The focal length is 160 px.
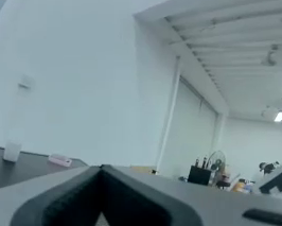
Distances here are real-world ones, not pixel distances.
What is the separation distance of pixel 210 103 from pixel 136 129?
3.214m

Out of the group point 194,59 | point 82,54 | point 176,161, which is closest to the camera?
point 82,54

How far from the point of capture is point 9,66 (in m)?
0.768

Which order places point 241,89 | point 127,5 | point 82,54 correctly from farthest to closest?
1. point 241,89
2. point 127,5
3. point 82,54

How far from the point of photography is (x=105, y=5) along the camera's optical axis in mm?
1284

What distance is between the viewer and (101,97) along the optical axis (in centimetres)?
140.5

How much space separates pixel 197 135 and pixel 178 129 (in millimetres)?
1158

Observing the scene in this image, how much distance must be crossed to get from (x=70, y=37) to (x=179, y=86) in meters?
2.232

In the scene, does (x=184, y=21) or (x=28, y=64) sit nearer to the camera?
(x=28, y=64)

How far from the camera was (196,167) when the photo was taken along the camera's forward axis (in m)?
2.991

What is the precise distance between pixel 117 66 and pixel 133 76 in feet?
0.841

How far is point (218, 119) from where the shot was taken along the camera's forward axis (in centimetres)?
545.7

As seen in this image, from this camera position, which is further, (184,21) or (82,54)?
(184,21)

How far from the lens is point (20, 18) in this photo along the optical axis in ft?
2.473

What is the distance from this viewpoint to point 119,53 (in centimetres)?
150.6

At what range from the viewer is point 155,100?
6.880ft

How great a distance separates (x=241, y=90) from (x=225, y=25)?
245.6 cm

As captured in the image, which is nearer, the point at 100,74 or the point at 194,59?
the point at 100,74

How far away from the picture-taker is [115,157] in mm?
1661

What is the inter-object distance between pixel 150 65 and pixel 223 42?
3.874ft

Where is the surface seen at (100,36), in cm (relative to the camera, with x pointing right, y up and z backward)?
(-35.0, 69.1, -129.7)

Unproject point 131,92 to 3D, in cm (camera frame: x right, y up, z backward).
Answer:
(-10.4, 22.7, -170.9)

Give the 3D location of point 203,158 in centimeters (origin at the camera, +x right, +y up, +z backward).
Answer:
(181.0, -132.8, -467.5)
